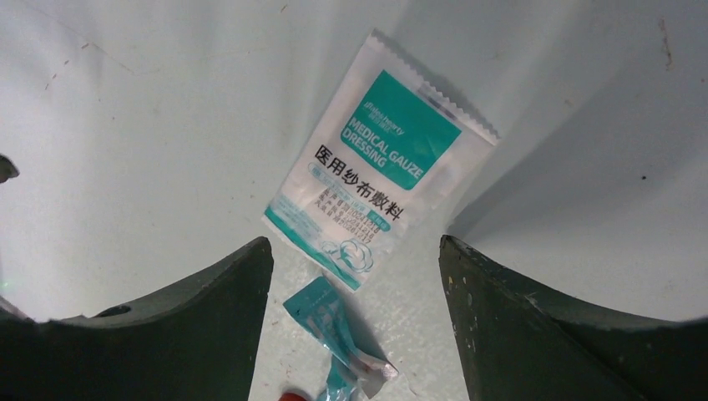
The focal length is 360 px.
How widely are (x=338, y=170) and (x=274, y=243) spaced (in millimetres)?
59

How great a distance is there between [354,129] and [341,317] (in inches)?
3.84

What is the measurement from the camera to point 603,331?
2.06 inches

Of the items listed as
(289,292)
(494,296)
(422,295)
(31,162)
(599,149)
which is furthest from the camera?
(31,162)

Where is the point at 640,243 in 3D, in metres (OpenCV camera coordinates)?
(0.098, 0.014, 0.123)

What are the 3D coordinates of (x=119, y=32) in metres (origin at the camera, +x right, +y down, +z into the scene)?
(-0.110, -0.079, 0.165)

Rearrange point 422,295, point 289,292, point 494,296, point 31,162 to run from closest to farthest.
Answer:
point 494,296, point 422,295, point 289,292, point 31,162

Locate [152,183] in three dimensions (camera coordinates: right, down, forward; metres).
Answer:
(-0.115, -0.011, 0.200)

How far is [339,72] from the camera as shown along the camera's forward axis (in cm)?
13.6

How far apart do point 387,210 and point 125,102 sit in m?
0.145

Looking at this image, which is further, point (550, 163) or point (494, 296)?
point (550, 163)

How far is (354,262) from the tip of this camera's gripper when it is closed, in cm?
2.5

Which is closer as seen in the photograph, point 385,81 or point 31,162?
point 385,81

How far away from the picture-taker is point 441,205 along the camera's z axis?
14.4cm

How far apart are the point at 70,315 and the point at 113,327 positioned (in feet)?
1.123

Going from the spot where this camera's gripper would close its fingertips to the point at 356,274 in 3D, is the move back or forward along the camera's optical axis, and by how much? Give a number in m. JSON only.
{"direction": "forward", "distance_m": 0.025}

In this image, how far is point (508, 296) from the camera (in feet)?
0.279

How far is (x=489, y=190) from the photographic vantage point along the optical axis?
13.4 cm

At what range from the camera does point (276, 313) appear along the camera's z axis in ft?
0.683

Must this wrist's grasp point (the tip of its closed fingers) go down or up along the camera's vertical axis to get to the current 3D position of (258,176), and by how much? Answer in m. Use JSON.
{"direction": "up", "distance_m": 0.029}

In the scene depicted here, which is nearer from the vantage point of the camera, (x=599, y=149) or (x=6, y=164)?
(x=599, y=149)

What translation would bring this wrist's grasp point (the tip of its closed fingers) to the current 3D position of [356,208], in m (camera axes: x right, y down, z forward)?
(0.000, -0.014, 0.009)

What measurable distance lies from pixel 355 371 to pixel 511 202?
0.119m

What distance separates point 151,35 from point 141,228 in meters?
0.117

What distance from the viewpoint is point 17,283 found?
12.64 inches

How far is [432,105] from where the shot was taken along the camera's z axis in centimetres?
12.9

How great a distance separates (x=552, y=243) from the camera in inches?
5.28
